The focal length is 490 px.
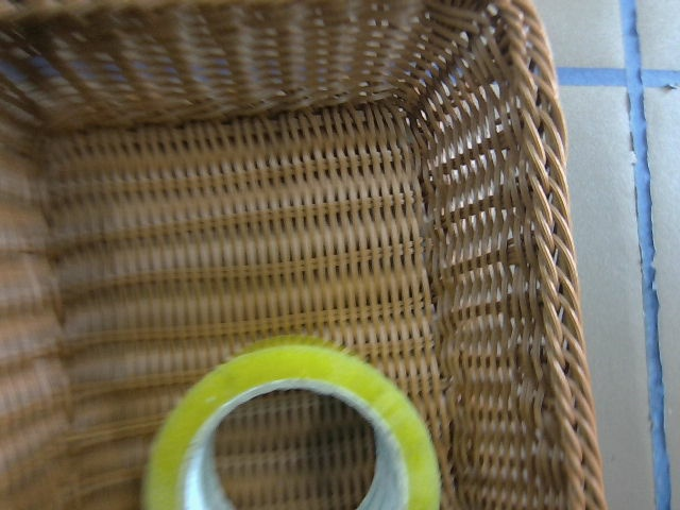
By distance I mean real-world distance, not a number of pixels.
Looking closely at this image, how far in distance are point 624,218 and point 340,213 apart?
15.4 centimetres

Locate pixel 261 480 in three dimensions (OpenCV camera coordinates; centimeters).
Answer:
(-3.6, 10.3, 22.8)

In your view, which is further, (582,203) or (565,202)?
(582,203)

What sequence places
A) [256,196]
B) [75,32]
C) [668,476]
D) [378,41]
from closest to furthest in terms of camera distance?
[75,32] → [378,41] → [256,196] → [668,476]

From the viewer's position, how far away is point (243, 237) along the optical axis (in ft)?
0.761

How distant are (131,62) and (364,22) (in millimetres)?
94

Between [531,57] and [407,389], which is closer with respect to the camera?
[531,57]

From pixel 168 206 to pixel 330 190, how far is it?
0.076 meters

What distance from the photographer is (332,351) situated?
0.188 meters

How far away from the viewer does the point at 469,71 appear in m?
0.207

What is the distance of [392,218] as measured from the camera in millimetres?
240

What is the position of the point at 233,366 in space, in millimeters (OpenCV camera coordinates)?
(-40, 41, 186)

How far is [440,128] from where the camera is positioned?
0.230 m

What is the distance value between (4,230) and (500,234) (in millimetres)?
204

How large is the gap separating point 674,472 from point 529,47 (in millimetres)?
232

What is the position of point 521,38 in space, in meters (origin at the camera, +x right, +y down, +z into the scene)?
(0.068, -0.083, 0.186)

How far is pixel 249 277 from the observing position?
0.233m

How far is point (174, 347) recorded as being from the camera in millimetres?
226

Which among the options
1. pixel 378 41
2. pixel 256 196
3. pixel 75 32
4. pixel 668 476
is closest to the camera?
pixel 75 32

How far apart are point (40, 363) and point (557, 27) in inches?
11.92

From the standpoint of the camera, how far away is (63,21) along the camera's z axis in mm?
174

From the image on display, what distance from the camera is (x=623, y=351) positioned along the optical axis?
260 mm

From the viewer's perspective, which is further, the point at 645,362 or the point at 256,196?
the point at 645,362
